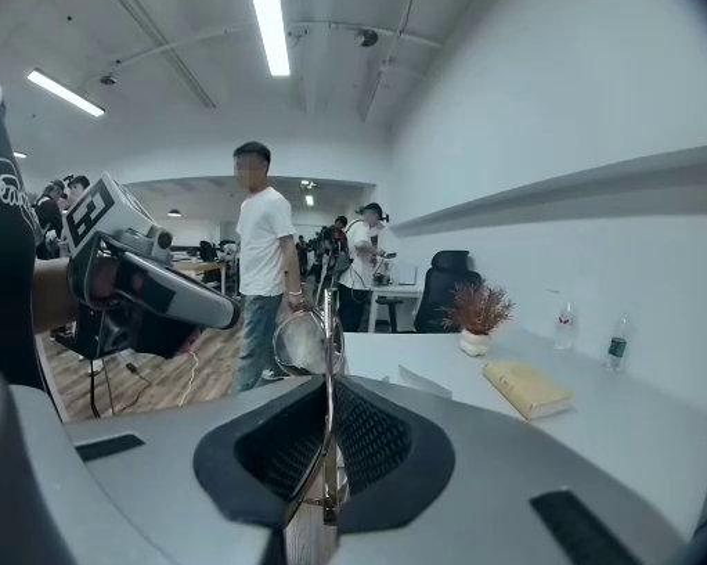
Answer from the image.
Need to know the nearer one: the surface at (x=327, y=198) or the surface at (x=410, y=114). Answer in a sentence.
Between the surface at (x=327, y=198) and the surface at (x=410, y=114), the one closer to the camera is the surface at (x=410, y=114).

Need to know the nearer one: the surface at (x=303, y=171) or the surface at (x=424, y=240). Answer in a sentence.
Between the surface at (x=303, y=171) and the surface at (x=424, y=240), the one closer to the camera is the surface at (x=424, y=240).

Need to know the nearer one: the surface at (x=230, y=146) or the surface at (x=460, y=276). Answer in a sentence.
Between the surface at (x=230, y=146) and the surface at (x=460, y=276), the one closer to the camera is the surface at (x=460, y=276).

